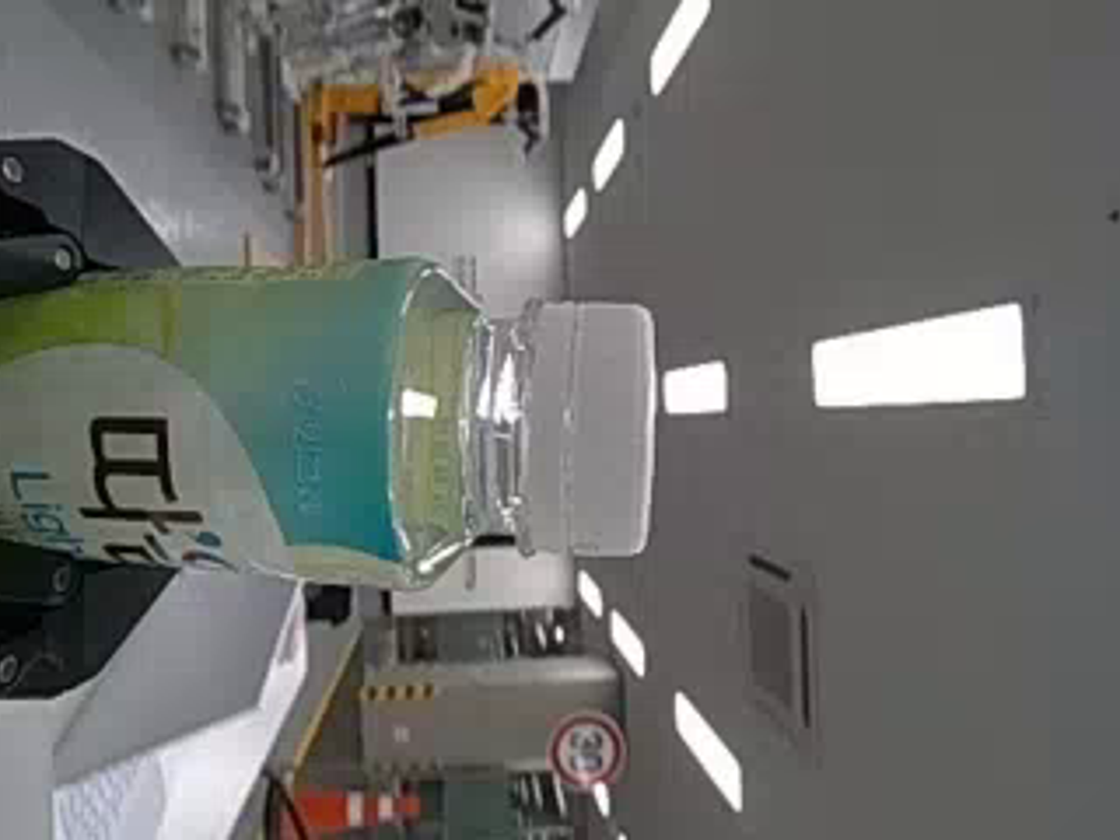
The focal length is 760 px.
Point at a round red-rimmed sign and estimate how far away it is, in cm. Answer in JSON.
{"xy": [589, 747], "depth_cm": 447.9}
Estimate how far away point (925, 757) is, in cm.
266.0
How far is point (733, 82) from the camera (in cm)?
450.6
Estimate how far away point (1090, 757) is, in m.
1.962
